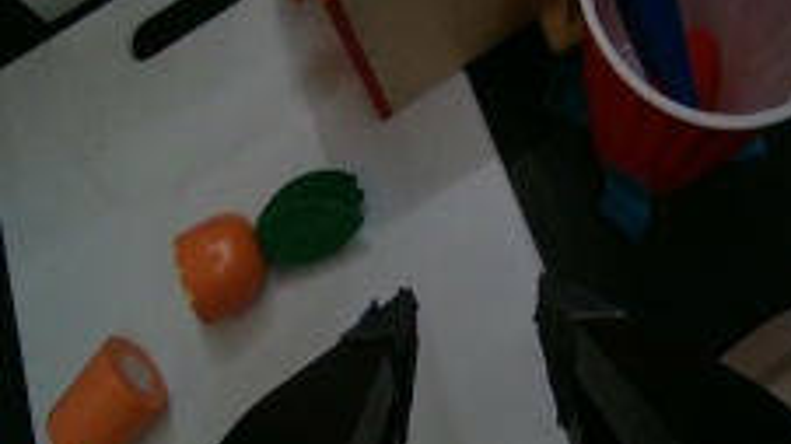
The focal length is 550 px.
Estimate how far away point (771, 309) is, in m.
0.25
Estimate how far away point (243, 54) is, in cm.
32.0
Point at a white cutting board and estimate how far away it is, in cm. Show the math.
Location: (106, 155)
Edges: (23, 338), (538, 256)
Span in pixels = √((538 − 23)² + (338 − 256)²) = 521 px
Actual span ≈ 27.9 cm
Depth = focal length × actual span ÷ span in pixels = 550 × 27.9 ÷ 521 = 29.5 cm
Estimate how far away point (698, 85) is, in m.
0.25
